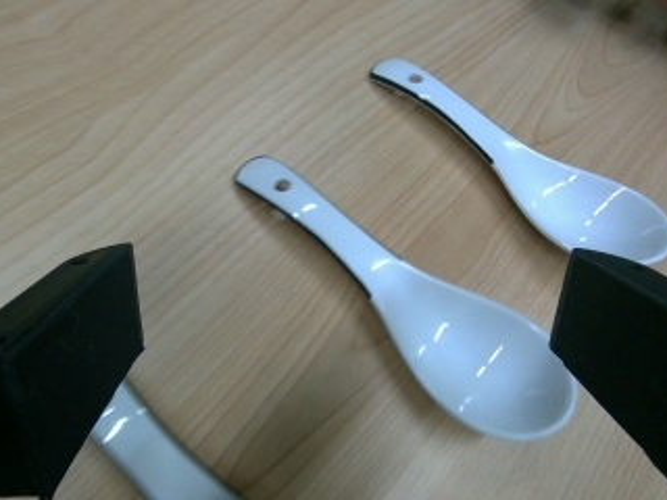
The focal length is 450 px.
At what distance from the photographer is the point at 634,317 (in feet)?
0.254

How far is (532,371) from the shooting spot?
0.149 metres

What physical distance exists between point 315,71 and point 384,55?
0.119 feet

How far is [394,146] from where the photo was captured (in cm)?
19.4

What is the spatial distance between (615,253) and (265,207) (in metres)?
0.132

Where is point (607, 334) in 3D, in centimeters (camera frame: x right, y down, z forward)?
(4.8, 1.5, 8.3)

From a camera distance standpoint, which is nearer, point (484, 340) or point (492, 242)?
point (484, 340)

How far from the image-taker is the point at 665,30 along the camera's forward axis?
26.2cm

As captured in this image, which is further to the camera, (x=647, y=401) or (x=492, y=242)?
(x=492, y=242)

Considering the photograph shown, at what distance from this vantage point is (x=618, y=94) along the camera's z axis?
0.233m

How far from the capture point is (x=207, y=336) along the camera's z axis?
14.8 cm

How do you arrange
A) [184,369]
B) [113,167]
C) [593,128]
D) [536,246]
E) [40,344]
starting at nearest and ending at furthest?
[40,344], [184,369], [113,167], [536,246], [593,128]

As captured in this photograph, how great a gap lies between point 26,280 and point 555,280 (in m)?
0.193

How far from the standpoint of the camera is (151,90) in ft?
0.594

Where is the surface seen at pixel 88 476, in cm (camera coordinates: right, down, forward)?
(-7.1, 6.6, 12.5)

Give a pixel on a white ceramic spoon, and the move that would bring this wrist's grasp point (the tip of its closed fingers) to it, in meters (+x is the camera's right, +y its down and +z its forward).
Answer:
(426,313), offset (0.028, 0.015, 0.041)

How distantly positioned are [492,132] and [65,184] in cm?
17.0

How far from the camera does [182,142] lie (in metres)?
0.174
